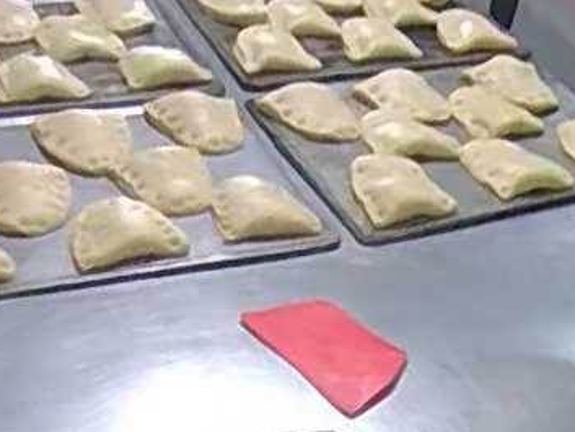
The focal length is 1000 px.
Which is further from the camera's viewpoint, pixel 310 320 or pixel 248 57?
pixel 248 57

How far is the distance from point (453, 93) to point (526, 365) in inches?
20.27

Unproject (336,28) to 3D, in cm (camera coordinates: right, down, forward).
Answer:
(7.2, -27.5, 147.3)

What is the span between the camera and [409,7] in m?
1.556

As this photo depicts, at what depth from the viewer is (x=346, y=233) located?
1.048 metres

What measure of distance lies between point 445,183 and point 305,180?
163mm

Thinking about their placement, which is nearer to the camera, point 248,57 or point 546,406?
point 546,406

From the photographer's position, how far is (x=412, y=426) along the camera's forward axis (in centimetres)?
82.2

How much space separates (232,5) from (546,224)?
62.9 centimetres

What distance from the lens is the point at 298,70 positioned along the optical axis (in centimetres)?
133.7

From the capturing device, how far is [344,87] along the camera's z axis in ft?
4.240

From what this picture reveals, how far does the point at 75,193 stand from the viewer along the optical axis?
1057mm

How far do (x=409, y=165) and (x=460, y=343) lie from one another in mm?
288

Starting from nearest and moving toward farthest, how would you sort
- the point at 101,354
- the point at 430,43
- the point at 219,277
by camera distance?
the point at 101,354 → the point at 219,277 → the point at 430,43

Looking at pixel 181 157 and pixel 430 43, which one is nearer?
pixel 181 157

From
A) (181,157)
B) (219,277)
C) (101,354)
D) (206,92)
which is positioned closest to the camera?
(101,354)

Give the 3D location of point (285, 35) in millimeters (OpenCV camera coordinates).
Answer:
(-2, -250, 1392)

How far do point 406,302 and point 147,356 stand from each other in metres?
0.264

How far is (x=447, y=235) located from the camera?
106.9 cm

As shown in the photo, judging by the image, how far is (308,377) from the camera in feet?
2.841

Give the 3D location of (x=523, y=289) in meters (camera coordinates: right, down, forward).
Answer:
(0.239, 0.074, 0.995)

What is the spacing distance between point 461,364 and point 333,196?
28.7 centimetres

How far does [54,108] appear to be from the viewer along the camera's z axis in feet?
3.952
